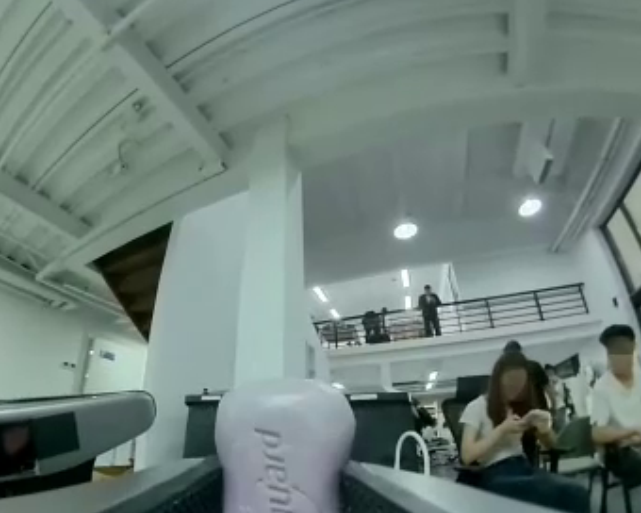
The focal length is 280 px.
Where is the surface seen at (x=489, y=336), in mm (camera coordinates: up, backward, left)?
(-1351, -4951, -3213)

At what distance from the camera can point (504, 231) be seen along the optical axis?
600.0cm

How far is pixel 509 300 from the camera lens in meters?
5.41

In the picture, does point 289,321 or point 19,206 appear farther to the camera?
point 19,206

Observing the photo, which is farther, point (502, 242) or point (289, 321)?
point (502, 242)

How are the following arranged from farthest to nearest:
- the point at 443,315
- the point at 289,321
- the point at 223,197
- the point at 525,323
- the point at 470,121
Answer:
the point at 443,315, the point at 525,323, the point at 223,197, the point at 470,121, the point at 289,321

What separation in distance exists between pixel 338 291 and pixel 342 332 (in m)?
1.15

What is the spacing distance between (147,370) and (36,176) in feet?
6.36

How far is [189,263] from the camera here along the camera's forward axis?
1.84 metres

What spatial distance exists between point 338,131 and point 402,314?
5261 millimetres

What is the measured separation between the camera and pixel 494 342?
4.90 meters

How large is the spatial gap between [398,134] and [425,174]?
4.03 m

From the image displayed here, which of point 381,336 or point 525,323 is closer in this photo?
point 525,323

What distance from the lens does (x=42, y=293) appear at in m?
2.59

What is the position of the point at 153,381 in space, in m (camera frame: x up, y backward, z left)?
(-0.699, -1.362, 0.968)

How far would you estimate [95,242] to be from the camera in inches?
83.97

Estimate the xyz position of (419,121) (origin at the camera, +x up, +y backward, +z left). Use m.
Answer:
(0.748, -1.564, -0.545)

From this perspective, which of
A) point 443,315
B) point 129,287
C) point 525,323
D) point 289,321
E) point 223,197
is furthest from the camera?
point 443,315

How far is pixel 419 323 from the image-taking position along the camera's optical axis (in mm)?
5842

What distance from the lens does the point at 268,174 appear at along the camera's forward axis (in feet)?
4.97

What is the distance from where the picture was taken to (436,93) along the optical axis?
1.48 m

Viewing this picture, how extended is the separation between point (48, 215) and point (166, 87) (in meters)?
1.72

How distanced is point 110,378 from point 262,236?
3.95m
